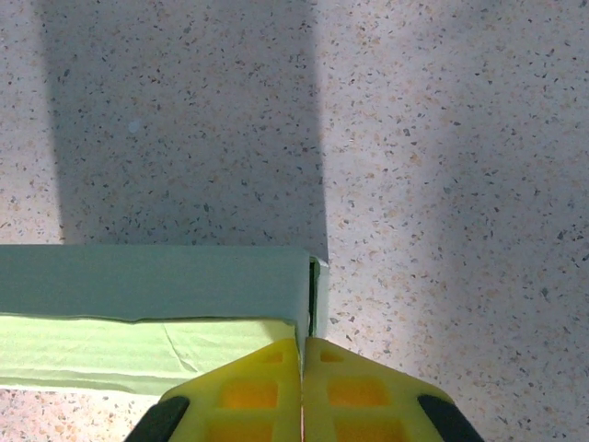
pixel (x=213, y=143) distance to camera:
8.6 in.
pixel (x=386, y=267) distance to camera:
7.8 in.
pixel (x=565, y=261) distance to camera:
7.4 in.
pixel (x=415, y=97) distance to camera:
8.2 in.
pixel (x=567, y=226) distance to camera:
7.5 in.
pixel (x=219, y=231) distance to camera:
8.3 in.
